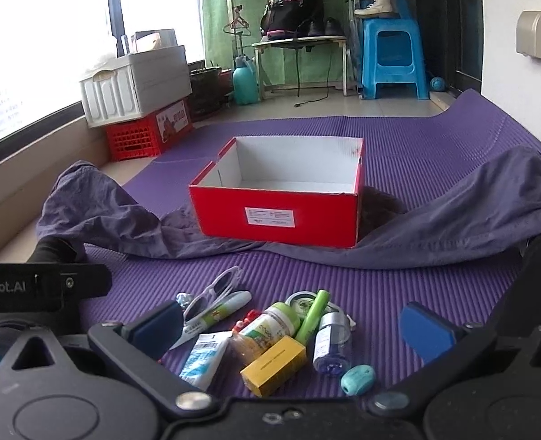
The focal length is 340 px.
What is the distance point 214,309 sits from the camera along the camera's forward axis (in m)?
0.43

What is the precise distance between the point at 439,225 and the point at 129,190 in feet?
2.59

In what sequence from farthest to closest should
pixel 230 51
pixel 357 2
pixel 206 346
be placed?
pixel 230 51 → pixel 357 2 → pixel 206 346

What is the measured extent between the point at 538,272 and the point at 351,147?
42.7 centimetres

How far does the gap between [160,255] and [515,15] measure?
38.45 inches

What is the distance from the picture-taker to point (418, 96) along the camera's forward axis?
1529mm

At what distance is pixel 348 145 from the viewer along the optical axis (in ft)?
2.11

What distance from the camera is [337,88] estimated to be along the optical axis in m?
1.82

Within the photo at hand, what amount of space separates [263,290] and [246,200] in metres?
0.14

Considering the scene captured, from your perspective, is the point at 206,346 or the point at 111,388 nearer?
the point at 111,388

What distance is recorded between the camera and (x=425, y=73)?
58.15 inches

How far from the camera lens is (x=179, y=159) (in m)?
1.06

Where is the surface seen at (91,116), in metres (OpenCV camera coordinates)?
(-0.683, -0.388, 1.102)

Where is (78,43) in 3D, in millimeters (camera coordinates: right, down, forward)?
(-810, -726, 1083)

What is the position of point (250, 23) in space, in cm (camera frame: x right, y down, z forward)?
(-13.9, -118.4, 178.1)

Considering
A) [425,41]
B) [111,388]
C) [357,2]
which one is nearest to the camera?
[111,388]

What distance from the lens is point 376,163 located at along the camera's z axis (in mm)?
831

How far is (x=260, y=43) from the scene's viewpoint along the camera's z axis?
65.12 inches

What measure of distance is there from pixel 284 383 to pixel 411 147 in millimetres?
802

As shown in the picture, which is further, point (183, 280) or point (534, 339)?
point (183, 280)

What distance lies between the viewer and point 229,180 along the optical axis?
701mm

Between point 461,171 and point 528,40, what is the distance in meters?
0.37

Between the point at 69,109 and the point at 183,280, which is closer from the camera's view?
the point at 183,280
